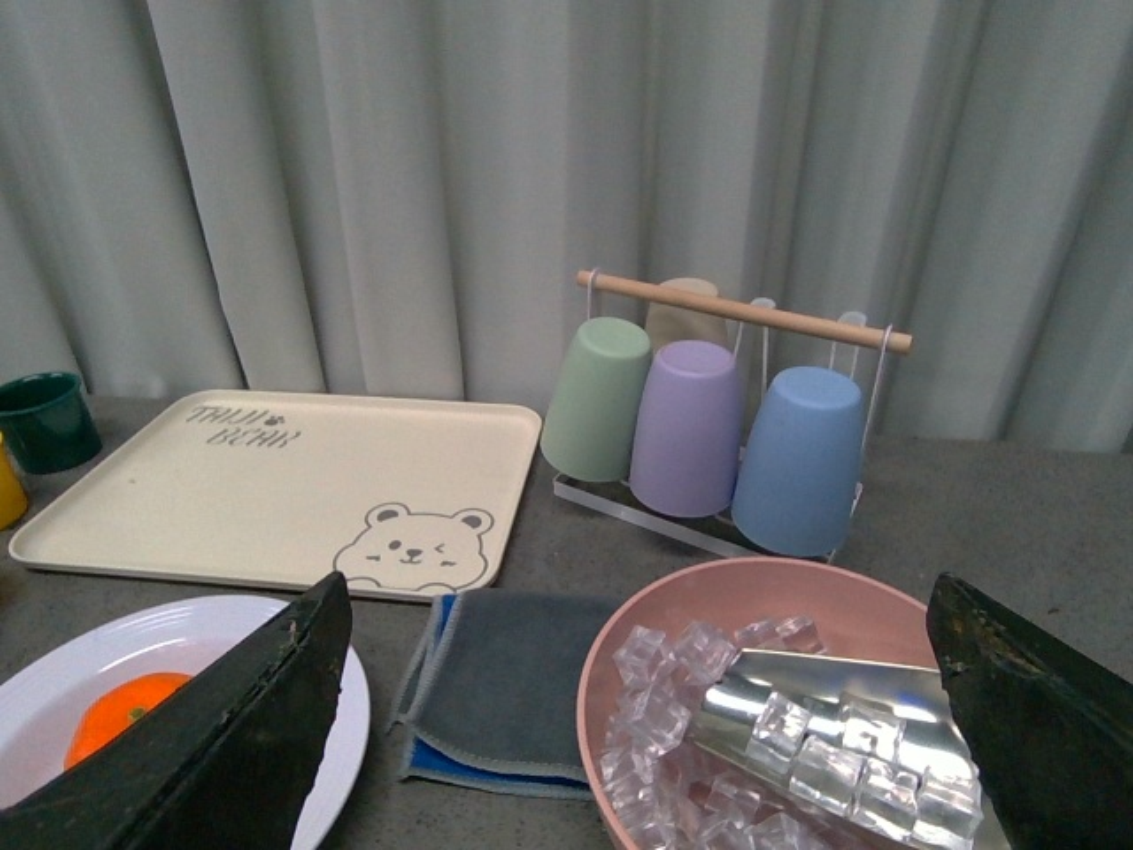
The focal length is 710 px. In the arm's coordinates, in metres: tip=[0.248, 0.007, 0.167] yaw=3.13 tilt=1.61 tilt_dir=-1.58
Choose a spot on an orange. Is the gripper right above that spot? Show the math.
Orange: pixel (119, 707)
Spot straight below the gripper: below the image
Gap right in the image ≈ -0.244 m
Gap up in the image ≈ 0.171 m
Image right, in the arm's axes = (cos(yaw), sin(yaw)) = (cos(3.13), sin(3.13)) = (-1.000, 0.012)
Image up, in the arm's axes = (-sin(yaw), cos(yaw)) = (-0.012, -1.000)
Move = gap right × image right + gap up × image up = -0.244 × (-1.000, 0.012) + 0.171 × (-0.012, -1.000) = (0.242, -0.174) m
Goal = tip + move = (0.248, 0.007) + (0.242, -0.174) = (0.490, -0.167) m
Distance to move = √(0.242² + (-0.174)²) = 0.298 m
Lined up (within 0.02 m)? 0.298 ≥ 0.02, so no
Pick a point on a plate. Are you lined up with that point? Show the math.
Plate: pixel (179, 636)
Spot straight below the gripper: below the image
Gap right in the image ≈ -0.258 m
Gap up in the image ≈ 0.248 m
Image right, in the arm's axes = (cos(yaw), sin(yaw)) = (cos(3.13), sin(3.13)) = (-1.000, 0.012)
Image up, in the arm's axes = (-sin(yaw), cos(yaw)) = (-0.012, -1.000)
Move = gap right × image right + gap up × image up = -0.258 × (-1.000, 0.012) + 0.248 × (-0.012, -1.000) = (0.255, -0.251) m
Goal = tip + move = (0.248, 0.007) + (0.255, -0.251) = (0.503, -0.244) m
Distance to move = √(0.255² + (-0.251)²) = 0.358 m
Lined up (within 0.02 m)? 0.358 ≥ 0.02, so no
